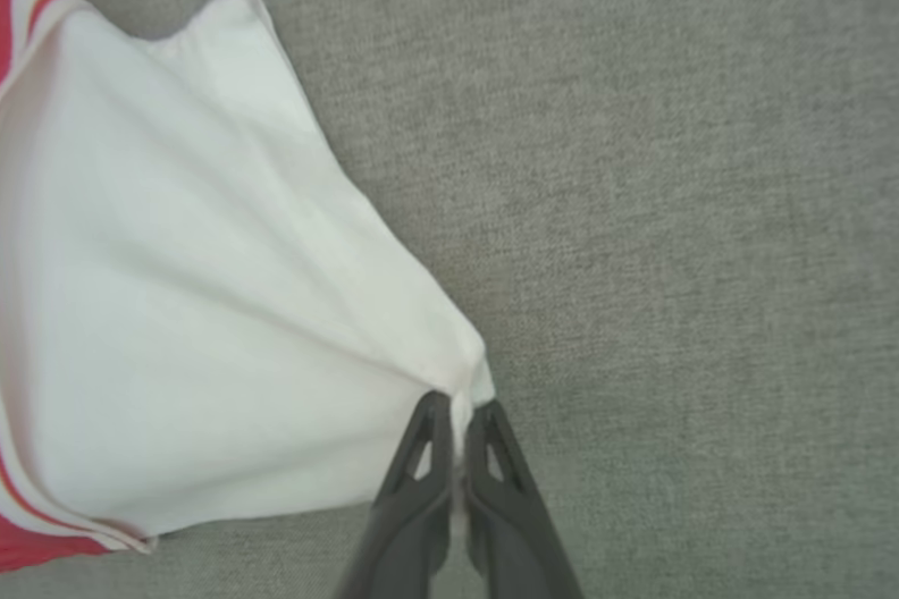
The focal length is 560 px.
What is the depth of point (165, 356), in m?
0.128
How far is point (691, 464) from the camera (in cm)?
12.3
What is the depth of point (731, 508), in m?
0.122
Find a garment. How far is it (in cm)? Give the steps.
Position in the image: (86, 325)
Edges: (101, 17), (101, 550)
Apparent span = 550 - 17 = 533 px
Actual span ~ 13.3 cm
Depth = focal length * actual span / apparent span = 560 * 13.3 / 533 = 14.0 cm
